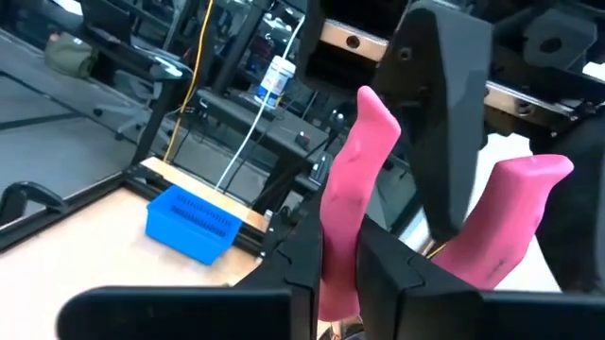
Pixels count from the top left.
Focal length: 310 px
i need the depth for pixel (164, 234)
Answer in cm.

It's roughly 52 centimetres from the lens.

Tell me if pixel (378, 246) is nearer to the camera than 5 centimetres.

No.

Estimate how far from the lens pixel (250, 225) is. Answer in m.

The camera is 0.71 metres from pixel (250, 225).

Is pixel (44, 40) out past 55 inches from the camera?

Yes.

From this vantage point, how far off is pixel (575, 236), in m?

I'd say 0.10 metres.

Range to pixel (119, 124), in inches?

Around 107 inches.

